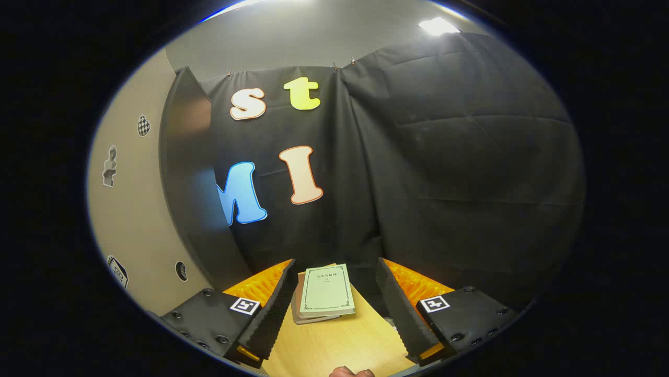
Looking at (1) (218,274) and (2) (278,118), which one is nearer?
(1) (218,274)

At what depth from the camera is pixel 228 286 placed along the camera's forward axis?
319mm

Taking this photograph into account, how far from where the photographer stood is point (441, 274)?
537mm

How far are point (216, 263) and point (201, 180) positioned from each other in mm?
268

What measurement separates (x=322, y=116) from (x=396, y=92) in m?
0.425

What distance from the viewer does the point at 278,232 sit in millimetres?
762

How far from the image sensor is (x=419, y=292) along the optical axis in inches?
3.26

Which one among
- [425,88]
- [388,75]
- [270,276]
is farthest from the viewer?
[388,75]

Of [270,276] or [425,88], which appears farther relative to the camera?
[425,88]

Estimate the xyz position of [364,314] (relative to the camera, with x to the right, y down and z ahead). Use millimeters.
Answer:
(104, 493, 438)

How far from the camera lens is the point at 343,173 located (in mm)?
845

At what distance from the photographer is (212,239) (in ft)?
1.174

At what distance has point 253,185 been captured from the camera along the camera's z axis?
71.5 centimetres

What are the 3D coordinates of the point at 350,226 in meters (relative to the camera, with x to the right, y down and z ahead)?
(0.085, 0.203, 0.856)

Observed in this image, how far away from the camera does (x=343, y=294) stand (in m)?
0.445

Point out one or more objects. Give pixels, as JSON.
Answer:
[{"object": "tabletop", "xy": [339, 348]}]

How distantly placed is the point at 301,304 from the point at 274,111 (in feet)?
3.186

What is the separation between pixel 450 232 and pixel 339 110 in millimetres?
873
